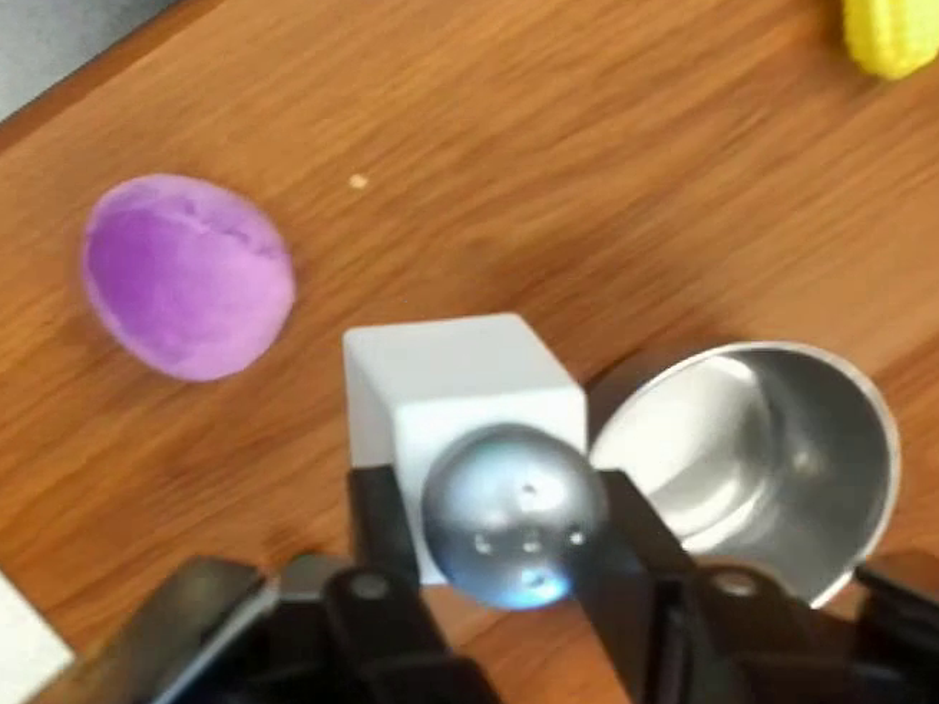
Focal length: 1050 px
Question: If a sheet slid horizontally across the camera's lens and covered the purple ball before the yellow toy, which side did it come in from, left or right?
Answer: Left.

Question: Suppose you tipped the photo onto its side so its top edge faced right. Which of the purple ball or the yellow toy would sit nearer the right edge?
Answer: The yellow toy.

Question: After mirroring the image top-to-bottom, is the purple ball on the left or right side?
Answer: Left.

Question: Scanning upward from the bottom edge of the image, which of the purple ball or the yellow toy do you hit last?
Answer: The yellow toy.

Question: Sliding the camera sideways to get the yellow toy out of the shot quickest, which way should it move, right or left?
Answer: Left.

